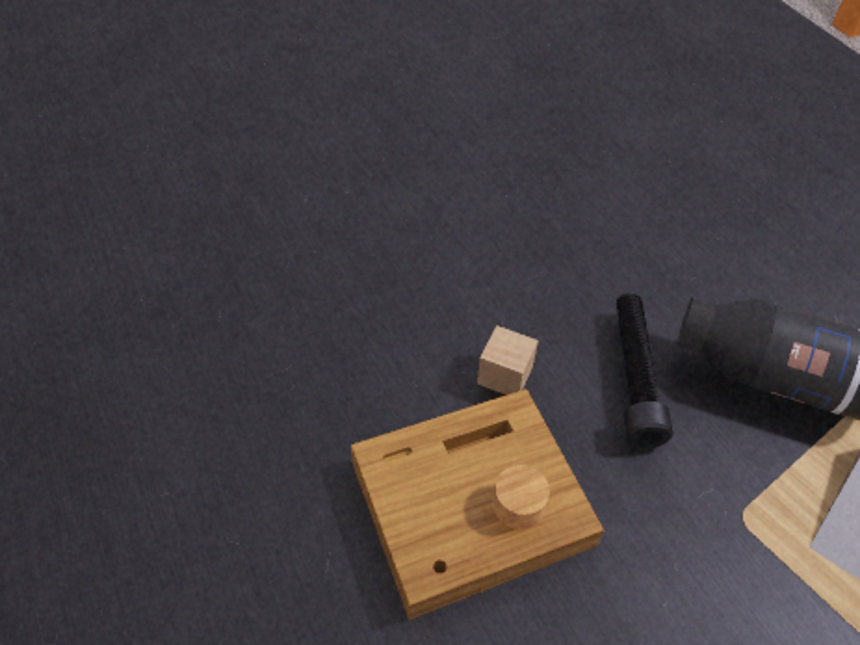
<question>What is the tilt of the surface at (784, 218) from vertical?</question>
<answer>90 degrees</answer>
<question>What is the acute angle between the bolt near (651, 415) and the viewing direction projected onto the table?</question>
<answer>1 degree</answer>
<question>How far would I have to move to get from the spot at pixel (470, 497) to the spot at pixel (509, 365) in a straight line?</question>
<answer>7.9 cm</answer>
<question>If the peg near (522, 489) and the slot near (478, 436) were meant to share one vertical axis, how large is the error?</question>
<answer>4.3 cm</answer>
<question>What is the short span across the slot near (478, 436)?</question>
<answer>0.8 cm</answer>
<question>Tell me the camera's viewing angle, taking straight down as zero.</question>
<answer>39 degrees</answer>
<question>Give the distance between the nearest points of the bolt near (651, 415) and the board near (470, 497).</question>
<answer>4.0 cm</answer>
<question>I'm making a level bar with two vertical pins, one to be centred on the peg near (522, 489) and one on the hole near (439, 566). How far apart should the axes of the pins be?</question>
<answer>5.0 cm</answer>
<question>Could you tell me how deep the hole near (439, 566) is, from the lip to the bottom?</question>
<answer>1.1 cm</answer>
